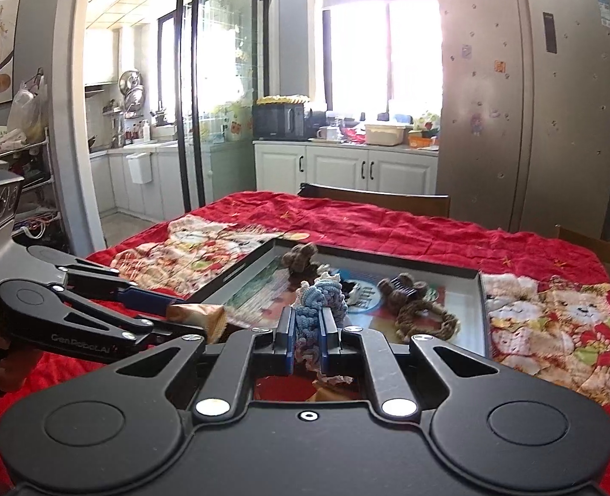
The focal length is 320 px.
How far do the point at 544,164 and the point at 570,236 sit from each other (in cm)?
73.9

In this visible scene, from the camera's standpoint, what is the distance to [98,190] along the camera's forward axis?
10.350 ft

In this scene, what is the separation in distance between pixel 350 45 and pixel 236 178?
1.38 m

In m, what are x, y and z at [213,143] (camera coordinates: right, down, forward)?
(-0.651, -0.731, 2.097)

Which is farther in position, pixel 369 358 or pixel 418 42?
pixel 418 42

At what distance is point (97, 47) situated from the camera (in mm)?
2721

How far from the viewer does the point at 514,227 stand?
1.24 metres

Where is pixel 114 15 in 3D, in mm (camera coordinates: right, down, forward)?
(-2198, -2637, 2390)

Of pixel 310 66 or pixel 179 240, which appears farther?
pixel 310 66

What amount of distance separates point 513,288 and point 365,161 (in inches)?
63.65

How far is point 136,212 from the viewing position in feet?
10.26

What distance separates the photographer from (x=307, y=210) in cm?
73.3

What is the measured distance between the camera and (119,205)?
3.34m

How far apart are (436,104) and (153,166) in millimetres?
2476

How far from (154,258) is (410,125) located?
188.3 cm

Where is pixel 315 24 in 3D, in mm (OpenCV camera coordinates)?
(82, -1763, 2068)

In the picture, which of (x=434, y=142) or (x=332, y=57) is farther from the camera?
(x=332, y=57)

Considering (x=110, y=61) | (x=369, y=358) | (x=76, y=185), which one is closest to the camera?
(x=369, y=358)

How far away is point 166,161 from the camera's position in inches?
100.97

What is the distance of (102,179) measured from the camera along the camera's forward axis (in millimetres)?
3160

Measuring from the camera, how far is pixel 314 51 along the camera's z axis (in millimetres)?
2146

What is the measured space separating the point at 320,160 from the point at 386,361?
206.3 cm

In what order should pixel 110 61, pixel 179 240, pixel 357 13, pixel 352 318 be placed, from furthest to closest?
pixel 110 61 → pixel 357 13 → pixel 179 240 → pixel 352 318
